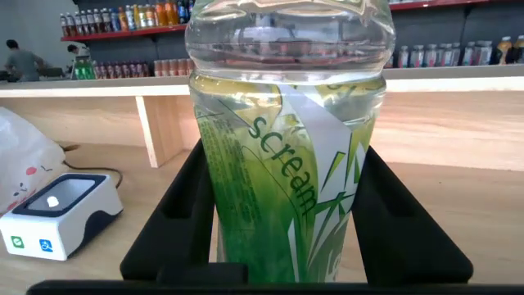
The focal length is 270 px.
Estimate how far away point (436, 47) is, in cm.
168.9
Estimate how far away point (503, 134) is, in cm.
43.4
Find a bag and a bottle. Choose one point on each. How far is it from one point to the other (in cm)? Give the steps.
Bag: at (24, 164), depth ≈ 48.9 cm
Bottle: at (286, 90), depth ≈ 7.2 cm
Gap in the image plane ≈ 44.9 cm
Depth gap = 48.9 - 7.2 = 41.7 cm
Total distance = sqrt(gap in the image plane^2 + depth gap^2) = sqrt(44.9^2 + 41.7^2) = 61.3 cm
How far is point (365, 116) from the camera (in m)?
0.079
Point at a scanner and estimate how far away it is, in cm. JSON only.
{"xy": [57, 211], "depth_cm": 33.6}
